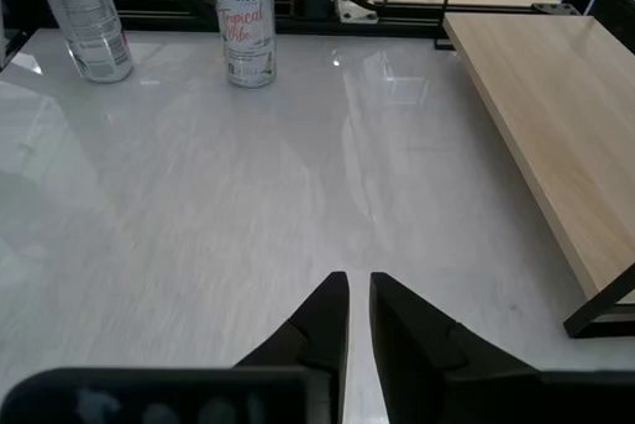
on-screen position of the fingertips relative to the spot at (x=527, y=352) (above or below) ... above
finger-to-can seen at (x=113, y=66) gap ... 43.8 cm
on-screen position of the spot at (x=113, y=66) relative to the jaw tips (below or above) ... above
